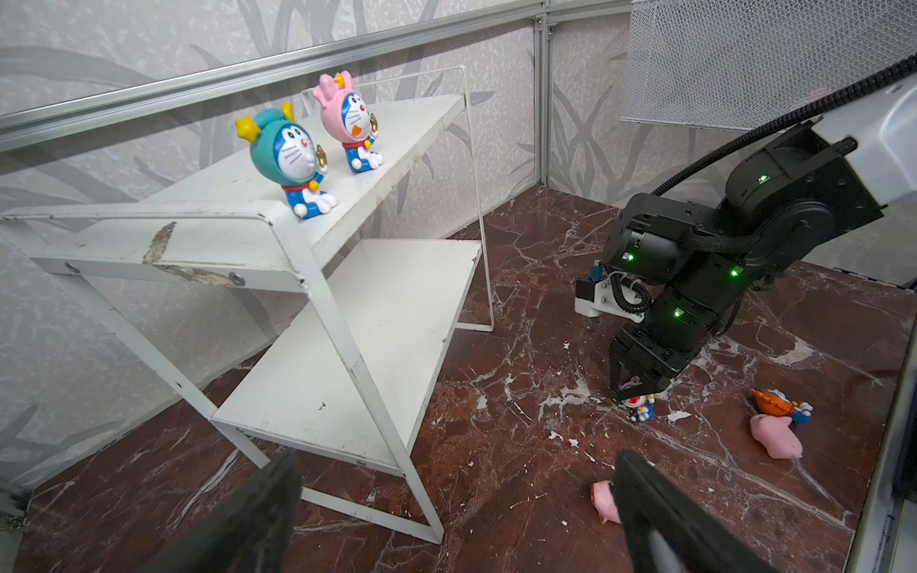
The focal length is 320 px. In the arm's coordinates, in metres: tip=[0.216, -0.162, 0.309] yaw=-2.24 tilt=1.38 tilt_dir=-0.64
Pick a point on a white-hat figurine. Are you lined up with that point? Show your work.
White-hat figurine: pixel (640, 404)
Spot straight below the gripper: below the image
Gap right in the image ≈ 0.193 m
Gap up in the image ≈ 0.187 m
Image right, in the arm's axes = (cos(yaw), sin(yaw)) = (cos(-2.24), sin(-2.24)) = (-0.620, -0.784)
Image up, in the arm's axes = (-sin(yaw), cos(yaw)) = (0.784, -0.620)
Move = gap right · image right + gap up · image up = 0.193 · (-0.620, -0.784) + 0.187 · (0.784, -0.620) = (0.027, -0.267) m
Goal = tip + move = (0.216, -0.162) + (0.027, -0.267) = (0.243, -0.429) m
Distance to move = √(0.027² + (-0.267)²) = 0.268 m
Lined up (within 0.02 m)? 0.268 ≥ 0.02, so no
